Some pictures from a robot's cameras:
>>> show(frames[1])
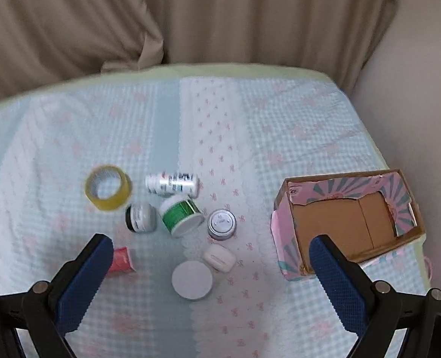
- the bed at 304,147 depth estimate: 56.4 cm
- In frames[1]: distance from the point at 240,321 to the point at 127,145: 46.8 cm
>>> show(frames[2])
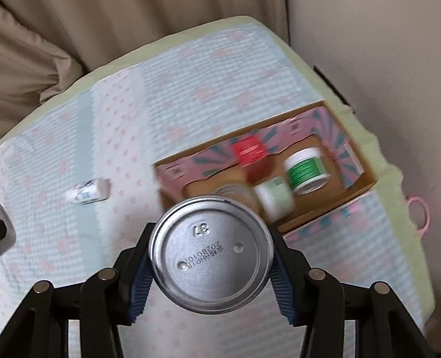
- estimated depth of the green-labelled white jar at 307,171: 34.8 cm
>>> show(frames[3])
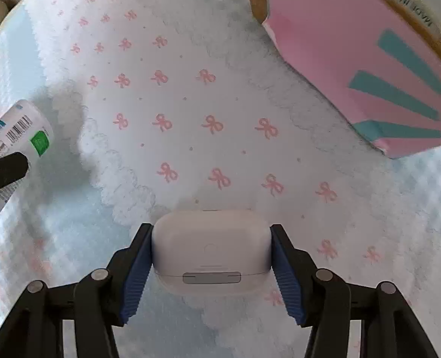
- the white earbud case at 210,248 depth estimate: 9.8 cm
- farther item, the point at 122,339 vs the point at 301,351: the point at 122,339
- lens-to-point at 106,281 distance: 6.8 cm
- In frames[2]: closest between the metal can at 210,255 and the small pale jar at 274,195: the metal can
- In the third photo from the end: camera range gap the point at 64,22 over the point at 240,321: 20.0 cm
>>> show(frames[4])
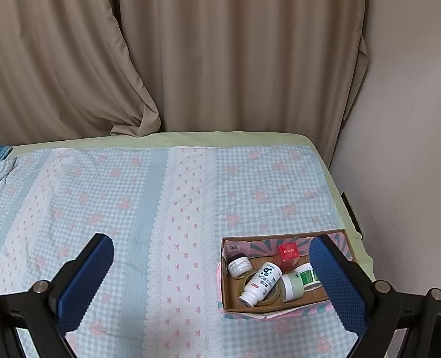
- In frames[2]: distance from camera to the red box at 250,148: 34.2 cm
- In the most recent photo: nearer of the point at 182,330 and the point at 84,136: the point at 182,330
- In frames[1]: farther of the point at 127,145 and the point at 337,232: the point at 127,145
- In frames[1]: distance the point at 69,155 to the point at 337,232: 67.5 cm
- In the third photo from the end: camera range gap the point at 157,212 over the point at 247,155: 9.7 cm
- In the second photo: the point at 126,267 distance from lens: 8.0 cm
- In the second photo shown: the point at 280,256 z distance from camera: 9.1 cm
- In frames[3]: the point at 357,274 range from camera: 13.2 cm
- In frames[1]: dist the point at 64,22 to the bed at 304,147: 92.2 cm
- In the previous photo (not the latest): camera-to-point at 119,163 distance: 16.7 cm
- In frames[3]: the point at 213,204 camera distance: 15.2 cm
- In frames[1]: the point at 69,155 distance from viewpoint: 50.9 cm
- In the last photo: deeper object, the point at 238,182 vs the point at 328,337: the point at 238,182
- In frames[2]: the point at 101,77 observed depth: 64.4 cm
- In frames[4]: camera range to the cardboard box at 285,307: 40.3 cm
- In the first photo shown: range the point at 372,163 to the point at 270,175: 31.6 cm
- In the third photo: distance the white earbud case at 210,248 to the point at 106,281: 4.7 cm
